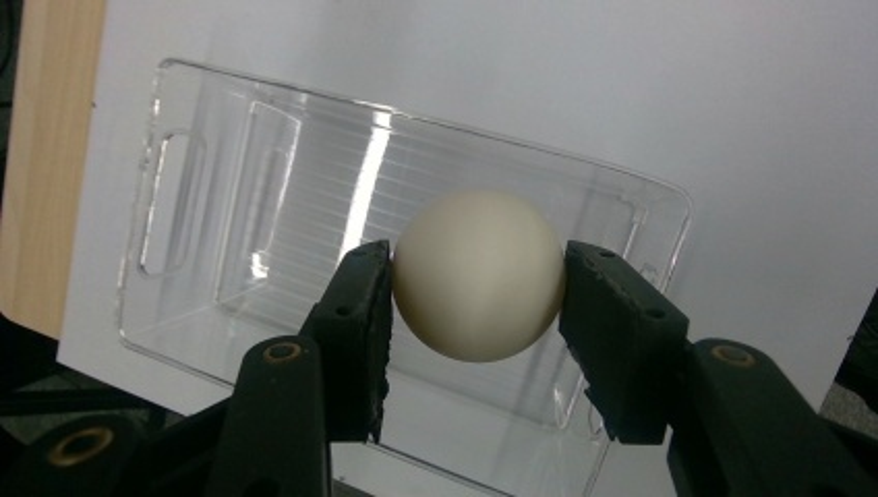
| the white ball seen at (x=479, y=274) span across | 0.036 m. |
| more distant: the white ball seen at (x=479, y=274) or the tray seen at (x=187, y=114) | The tray. |
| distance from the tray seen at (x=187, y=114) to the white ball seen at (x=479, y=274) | 0.319 m. |
